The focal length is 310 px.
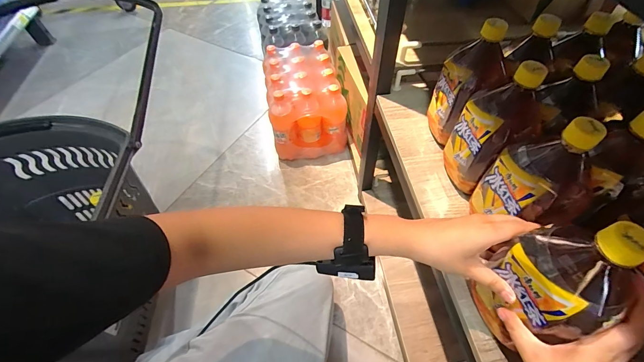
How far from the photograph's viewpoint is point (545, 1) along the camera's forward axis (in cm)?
69.8

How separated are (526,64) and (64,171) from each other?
91.5 cm

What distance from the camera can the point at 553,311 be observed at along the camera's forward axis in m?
0.267

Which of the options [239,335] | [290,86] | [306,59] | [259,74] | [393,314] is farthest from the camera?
[259,74]

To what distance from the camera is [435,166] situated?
0.526 meters

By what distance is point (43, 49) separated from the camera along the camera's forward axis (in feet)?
5.384

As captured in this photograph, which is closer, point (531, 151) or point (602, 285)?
point (602, 285)

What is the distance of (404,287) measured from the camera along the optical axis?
75.8 cm

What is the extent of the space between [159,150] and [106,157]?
460mm

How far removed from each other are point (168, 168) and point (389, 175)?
0.763 meters

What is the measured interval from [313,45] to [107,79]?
1.005 m

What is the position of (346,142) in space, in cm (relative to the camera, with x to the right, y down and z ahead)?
(8.4, -13.4, 105.8)

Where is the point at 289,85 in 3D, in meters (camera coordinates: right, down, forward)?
(-0.094, -0.282, 0.920)

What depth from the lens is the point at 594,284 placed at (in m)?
0.247

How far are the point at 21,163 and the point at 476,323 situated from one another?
35.93 inches

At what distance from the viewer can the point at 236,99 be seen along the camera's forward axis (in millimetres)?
1313

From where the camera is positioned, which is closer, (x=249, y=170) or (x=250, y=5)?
(x=249, y=170)

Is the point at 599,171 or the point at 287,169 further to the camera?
the point at 287,169

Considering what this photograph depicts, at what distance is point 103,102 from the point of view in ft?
4.658

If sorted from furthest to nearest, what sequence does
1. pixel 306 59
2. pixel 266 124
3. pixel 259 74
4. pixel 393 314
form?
pixel 259 74
pixel 266 124
pixel 306 59
pixel 393 314

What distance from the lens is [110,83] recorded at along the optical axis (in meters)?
1.429

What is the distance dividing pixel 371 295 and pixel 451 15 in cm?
77.6

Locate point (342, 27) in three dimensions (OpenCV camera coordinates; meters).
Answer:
(0.080, -0.600, 1.208)
